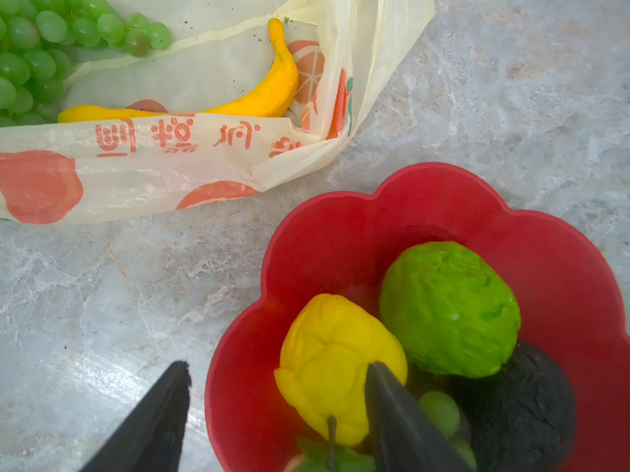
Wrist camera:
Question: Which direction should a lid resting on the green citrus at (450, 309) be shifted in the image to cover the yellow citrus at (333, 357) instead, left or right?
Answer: left

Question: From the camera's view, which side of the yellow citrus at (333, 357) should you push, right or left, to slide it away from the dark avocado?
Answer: right

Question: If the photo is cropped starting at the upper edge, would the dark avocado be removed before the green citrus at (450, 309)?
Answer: no

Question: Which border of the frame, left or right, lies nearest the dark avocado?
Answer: right

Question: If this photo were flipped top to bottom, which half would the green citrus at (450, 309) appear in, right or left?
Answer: right

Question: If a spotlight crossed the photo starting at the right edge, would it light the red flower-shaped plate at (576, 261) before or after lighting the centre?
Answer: before

